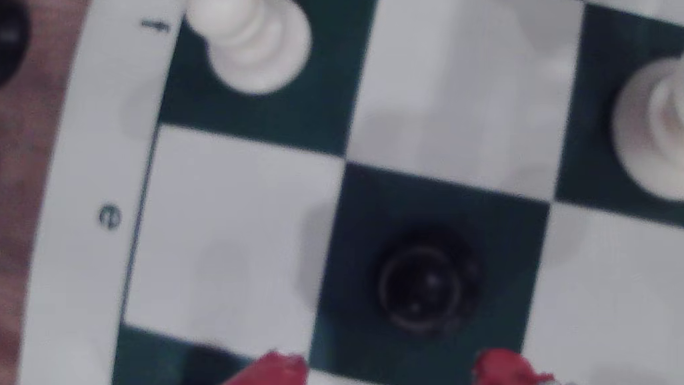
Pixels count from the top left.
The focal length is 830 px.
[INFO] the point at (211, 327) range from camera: 14.8 centimetres
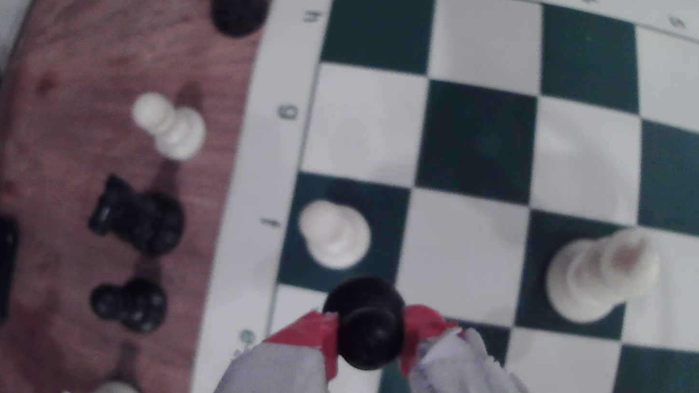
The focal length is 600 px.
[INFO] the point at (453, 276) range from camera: 17.7 centimetres
